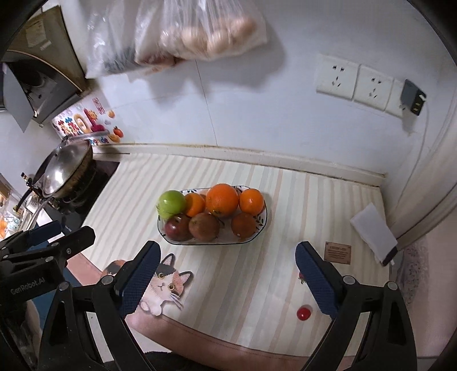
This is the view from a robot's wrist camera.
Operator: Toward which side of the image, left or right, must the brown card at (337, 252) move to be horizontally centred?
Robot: left
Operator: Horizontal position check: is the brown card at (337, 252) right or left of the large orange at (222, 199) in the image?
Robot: right
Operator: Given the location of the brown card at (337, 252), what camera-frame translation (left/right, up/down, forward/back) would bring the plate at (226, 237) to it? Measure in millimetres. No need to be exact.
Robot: 261 mm right, 39 mm down, 57 mm back
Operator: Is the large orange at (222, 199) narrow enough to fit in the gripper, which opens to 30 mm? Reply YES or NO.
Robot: NO
